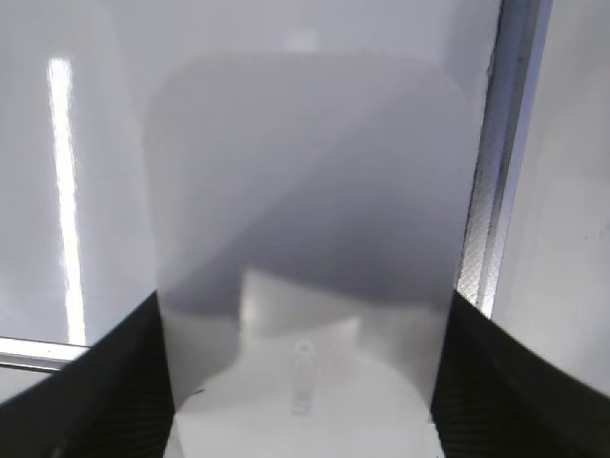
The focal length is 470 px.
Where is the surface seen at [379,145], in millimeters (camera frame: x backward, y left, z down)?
(-93, -14, -13)

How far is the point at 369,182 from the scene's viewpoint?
93mm

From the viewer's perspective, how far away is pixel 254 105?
91 millimetres

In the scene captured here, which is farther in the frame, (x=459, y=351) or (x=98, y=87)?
(x=98, y=87)

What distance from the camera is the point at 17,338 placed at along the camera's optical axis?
288mm

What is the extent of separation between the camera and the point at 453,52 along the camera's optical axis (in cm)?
20.1

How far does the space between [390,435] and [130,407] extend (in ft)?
0.187

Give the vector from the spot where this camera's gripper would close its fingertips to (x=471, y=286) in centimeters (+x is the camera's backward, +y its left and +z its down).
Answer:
(-11.6, -8.4, 1.2)

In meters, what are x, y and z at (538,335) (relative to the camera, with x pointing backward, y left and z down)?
(-0.244, -0.119, 0.064)

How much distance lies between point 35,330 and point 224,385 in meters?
0.237

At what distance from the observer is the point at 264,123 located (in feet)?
0.298

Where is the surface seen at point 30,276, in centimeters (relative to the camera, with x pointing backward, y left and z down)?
(-27.0, 15.8, 3.7)

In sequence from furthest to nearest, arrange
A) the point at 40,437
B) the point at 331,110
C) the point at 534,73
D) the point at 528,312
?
the point at 528,312 → the point at 534,73 → the point at 331,110 → the point at 40,437

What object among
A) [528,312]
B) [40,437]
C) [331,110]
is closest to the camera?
[40,437]

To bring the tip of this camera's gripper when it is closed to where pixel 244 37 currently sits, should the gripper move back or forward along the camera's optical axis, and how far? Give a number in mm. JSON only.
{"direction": "forward", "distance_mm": 91}

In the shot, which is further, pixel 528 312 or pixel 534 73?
pixel 528 312

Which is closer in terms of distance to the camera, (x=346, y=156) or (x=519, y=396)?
(x=519, y=396)

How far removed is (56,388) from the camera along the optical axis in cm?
7.3

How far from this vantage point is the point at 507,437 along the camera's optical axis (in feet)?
0.239

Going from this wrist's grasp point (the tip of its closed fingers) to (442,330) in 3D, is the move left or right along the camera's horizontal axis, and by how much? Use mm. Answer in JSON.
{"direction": "right", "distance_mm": 30}

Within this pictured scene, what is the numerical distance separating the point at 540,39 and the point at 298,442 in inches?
7.19

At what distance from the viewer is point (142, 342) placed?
87 mm

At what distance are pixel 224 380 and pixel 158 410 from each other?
14 millimetres

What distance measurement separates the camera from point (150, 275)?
0.855 ft

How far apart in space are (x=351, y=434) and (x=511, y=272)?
160mm

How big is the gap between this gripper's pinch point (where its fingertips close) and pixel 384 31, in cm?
13.5

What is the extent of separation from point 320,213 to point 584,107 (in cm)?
16.8
